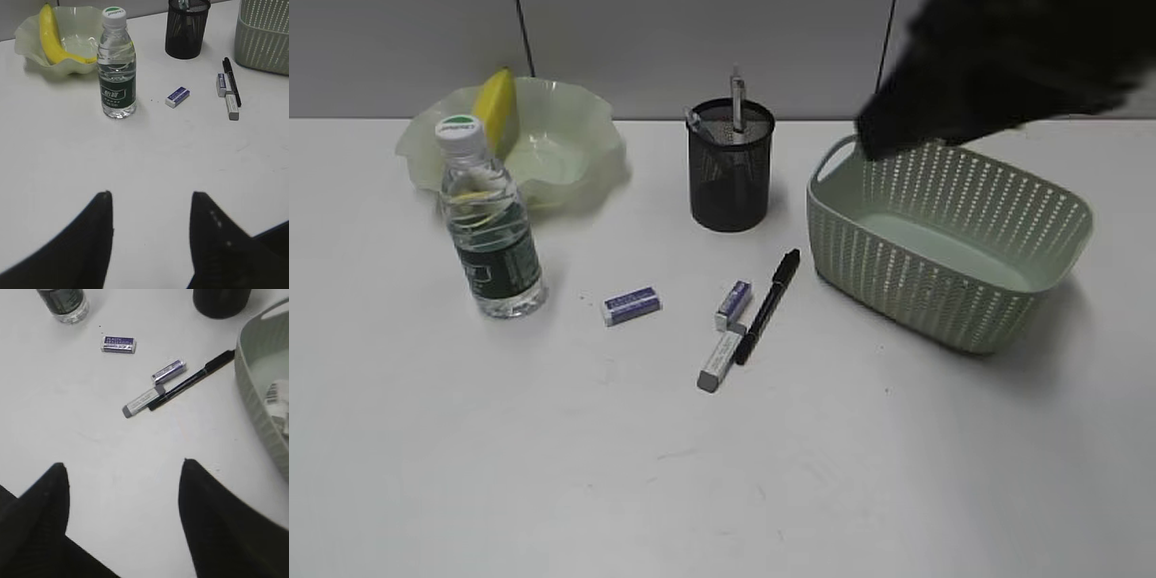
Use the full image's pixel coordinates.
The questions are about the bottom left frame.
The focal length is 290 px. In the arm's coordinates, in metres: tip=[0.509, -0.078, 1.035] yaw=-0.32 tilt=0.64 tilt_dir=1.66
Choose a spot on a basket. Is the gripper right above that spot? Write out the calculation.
Basket: pixel (271, 434)
Going straight down, the gripper lands at: (181, 474)
Error right in the image: about 0.096 m
Error up in the image: about 0.039 m
Image right, in the arm's axes = (cos(yaw), sin(yaw)) = (cos(-0.32), sin(-0.32)) = (0.949, -0.315)
Image up, in the arm's axes = (-sin(yaw), cos(yaw)) = (0.315, 0.949)
Move = error right * image right + error up * image up = 0.096 * (0.949, -0.315) + 0.039 * (0.315, 0.949) = (0.103, 0.007) m
New position = tip + move = (0.509, -0.078) + (0.103, 0.007) = (0.612, -0.071) m
Length of the move = sqrt(0.103^2 + 0.007^2) = 0.103 m
Lined up (within 0.02 m)? 0.103 >= 0.02, so no
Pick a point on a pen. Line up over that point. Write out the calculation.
Pen: pixel (192, 379)
Going straight down, the gripper lands at: (181, 474)
Error right in the image: about 0.019 m
Error up in the image: about 0.120 m
Image right, in the arm's axes = (cos(yaw), sin(yaw)) = (cos(-0.32), sin(-0.32)) = (0.949, -0.315)
Image up, in the arm's axes = (-sin(yaw), cos(yaw)) = (0.315, 0.949)
Move = error right * image right + error up * image up = 0.019 * (0.949, -0.315) + 0.120 * (0.315, 0.949) = (0.056, 0.108) m
New position = tip + move = (0.509, -0.078) + (0.056, 0.108) = (0.565, 0.030) m
Length of the move = sqrt(0.056^2 + 0.108^2) = 0.122 m
Lined up before moving (within 0.02 m)? 0.122 >= 0.02, so no
